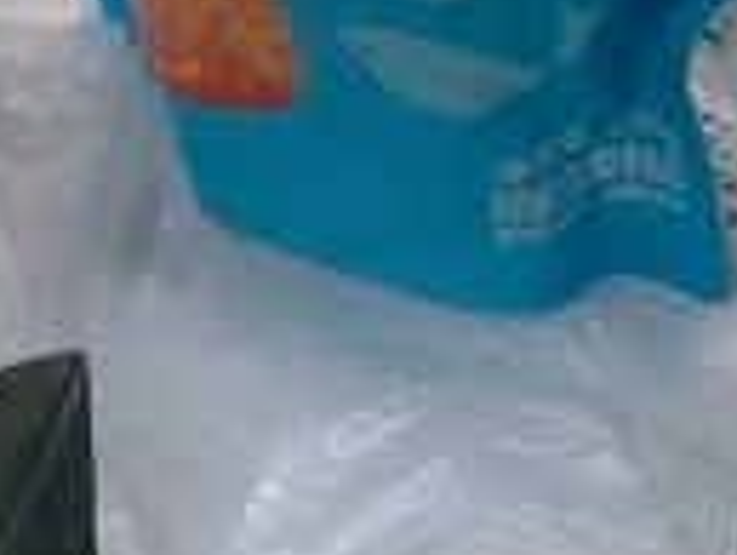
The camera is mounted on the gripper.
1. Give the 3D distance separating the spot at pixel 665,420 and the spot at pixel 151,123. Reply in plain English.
Around 12.7 cm, point to point.
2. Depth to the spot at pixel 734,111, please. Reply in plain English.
Approximately 19.3 cm.
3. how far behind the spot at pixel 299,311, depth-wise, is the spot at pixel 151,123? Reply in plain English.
Close to 4.0 cm.
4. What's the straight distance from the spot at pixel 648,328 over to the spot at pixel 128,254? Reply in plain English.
9.9 cm
